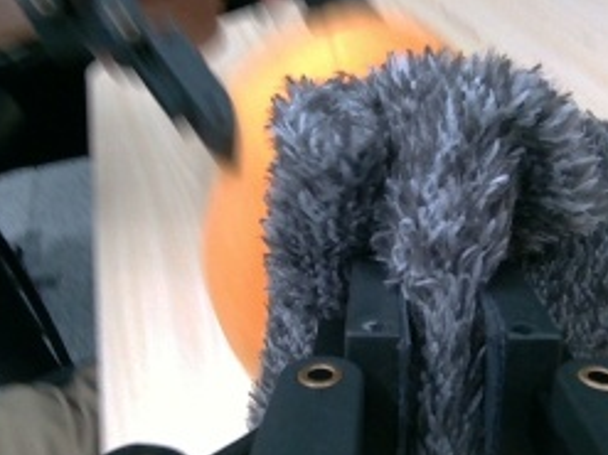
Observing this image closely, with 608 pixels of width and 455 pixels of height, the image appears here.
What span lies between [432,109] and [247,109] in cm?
7.7

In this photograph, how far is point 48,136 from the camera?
135.0 centimetres

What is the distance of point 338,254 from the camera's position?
87mm

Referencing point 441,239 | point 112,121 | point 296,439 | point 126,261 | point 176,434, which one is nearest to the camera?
point 296,439

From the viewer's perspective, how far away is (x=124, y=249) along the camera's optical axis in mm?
320

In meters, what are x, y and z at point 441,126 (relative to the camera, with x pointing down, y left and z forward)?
(-0.015, -0.020, 0.077)

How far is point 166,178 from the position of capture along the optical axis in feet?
1.175

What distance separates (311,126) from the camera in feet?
0.261

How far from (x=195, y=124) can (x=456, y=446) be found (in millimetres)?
112

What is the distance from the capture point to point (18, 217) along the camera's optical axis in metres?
1.627

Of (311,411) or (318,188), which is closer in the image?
(311,411)

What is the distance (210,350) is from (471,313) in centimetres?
19.6

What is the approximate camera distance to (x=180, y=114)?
0.516 feet

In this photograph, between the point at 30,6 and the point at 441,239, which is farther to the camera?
the point at 30,6

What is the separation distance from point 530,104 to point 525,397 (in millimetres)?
42

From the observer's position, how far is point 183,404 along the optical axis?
0.237 metres

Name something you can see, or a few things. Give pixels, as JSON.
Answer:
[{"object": "ball", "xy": [242, 239]}]

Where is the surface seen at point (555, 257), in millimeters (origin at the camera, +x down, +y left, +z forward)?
(5, -43, 87)
